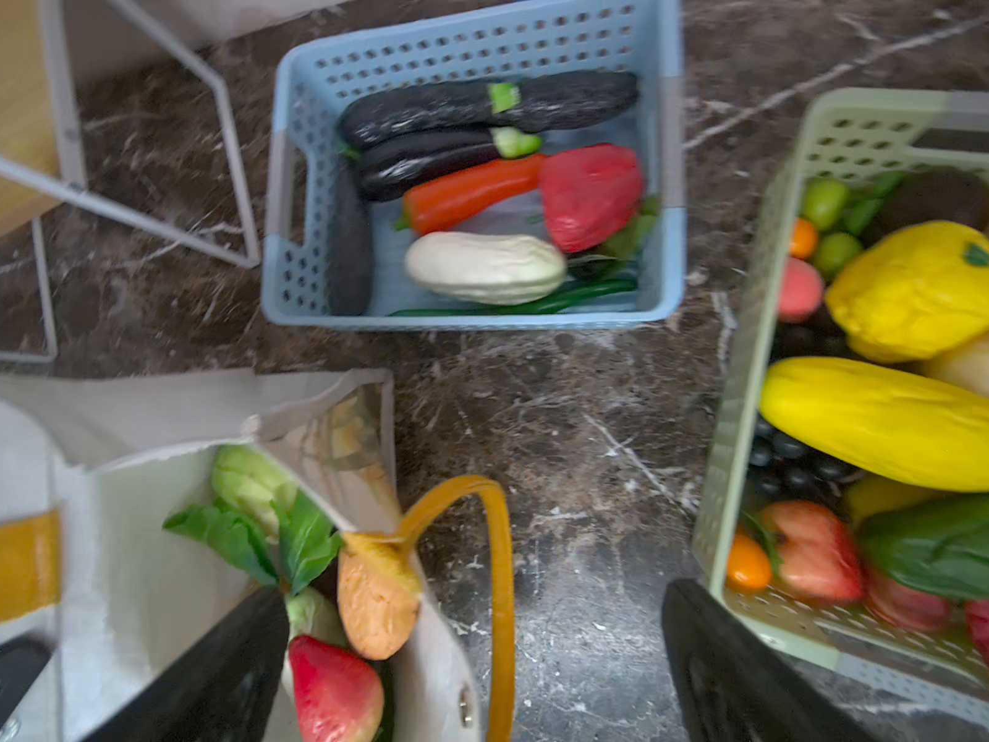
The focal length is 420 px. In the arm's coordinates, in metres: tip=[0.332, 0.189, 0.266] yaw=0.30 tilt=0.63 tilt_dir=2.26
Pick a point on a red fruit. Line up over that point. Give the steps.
Red fruit: at (335, 681)
Going straight down, the gripper lands at: (556, 468)
Gap right in the image ≈ -0.126 m
Gap up in the image ≈ -0.110 m
Image right, in the arm's axes = (cos(yaw), sin(yaw)) = (cos(0.30), sin(0.30)) = (0.955, 0.296)
Image up, in the arm's axes = (-sin(yaw), cos(yaw)) = (-0.296, 0.955)
Move = gap right · image right + gap up · image up = -0.126 · (0.955, 0.296) + (-0.110) · (-0.296, 0.955) = (-0.088, -0.142) m
Goal = tip + move = (0.332, 0.189) + (-0.088, -0.142) = (0.244, 0.047) m
Distance to move = √((-0.088)² + (-0.142)²) = 0.167 m
Lined up before moving (within 0.02 m)? 0.167 ≥ 0.02, so no
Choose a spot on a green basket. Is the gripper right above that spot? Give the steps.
Green basket: at (867, 132)
Going straight down, the gripper lands at: (556, 468)
Gap right in the image ≈ 0.196 m
Gap up in the image ≈ 0.199 m
Image right, in the arm's axes = (cos(yaw), sin(yaw)) = (cos(0.30), sin(0.30)) = (0.955, 0.296)
Image up, in the arm's axes = (-sin(yaw), cos(yaw)) = (-0.296, 0.955)
Move = gap right · image right + gap up · image up = 0.196 · (0.955, 0.296) + 0.199 · (-0.296, 0.955) = (0.128, 0.248) m
Goal = tip + move = (0.332, 0.189) + (0.128, 0.248) = (0.460, 0.437) m
Distance to move = √(0.128² + 0.248²) = 0.279 m
Lined up (within 0.02 m)? 0.279 ≥ 0.02, so no
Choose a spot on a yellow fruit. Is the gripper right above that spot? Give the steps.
Yellow fruit: at (933, 284)
Going straight down, the gripper lands at: (556, 468)
Gap right in the image ≈ 0.203 m
Gap up in the image ≈ 0.102 m
Image right, in the arm's axes = (cos(yaw), sin(yaw)) = (cos(0.30), sin(0.30)) = (0.955, 0.296)
Image up, in the arm's axes = (-sin(yaw), cos(yaw)) = (-0.296, 0.955)
Move = gap right · image right + gap up · image up = 0.203 · (0.955, 0.296) + 0.102 · (-0.296, 0.955) = (0.164, 0.157) m
Goal = tip + move = (0.332, 0.189) + (0.164, 0.157) = (0.496, 0.346) m
Distance to move = √(0.164² + 0.157²) = 0.227 m
Lined up (within 0.02 m)? 0.227 ≥ 0.02, so no
